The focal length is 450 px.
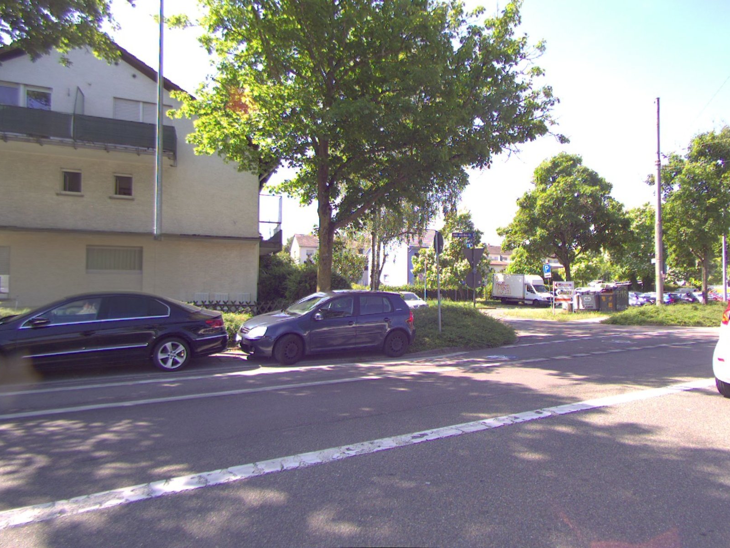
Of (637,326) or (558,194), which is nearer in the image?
(637,326)

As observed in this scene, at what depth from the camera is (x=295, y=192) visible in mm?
16467

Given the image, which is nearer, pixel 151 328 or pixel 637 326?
pixel 151 328

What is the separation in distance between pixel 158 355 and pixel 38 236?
11106mm

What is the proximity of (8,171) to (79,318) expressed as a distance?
11641mm

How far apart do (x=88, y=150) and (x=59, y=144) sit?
87cm

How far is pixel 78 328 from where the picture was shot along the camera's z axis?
782 cm

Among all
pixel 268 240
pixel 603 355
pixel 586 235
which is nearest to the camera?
pixel 603 355

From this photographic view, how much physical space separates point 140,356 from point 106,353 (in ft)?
1.71

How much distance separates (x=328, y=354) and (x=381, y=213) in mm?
9843

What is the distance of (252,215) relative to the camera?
1861cm

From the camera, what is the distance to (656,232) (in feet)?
71.3

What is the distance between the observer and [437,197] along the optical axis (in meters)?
23.1

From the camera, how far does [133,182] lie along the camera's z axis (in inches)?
677

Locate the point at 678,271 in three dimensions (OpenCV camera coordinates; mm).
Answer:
(39913, -374, 55339)

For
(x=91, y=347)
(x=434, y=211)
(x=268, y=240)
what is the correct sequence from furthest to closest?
(x=434, y=211) > (x=268, y=240) > (x=91, y=347)

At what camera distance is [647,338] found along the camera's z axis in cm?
1254

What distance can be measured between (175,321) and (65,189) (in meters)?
11.4

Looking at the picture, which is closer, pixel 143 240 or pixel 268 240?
pixel 143 240

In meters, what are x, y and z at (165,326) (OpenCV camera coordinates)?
(-3.63, 0.92, 8.41)

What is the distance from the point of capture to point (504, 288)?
46.7 meters

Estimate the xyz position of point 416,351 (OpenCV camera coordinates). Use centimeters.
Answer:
(126, 181, 1085)

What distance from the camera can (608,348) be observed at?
10433 millimetres
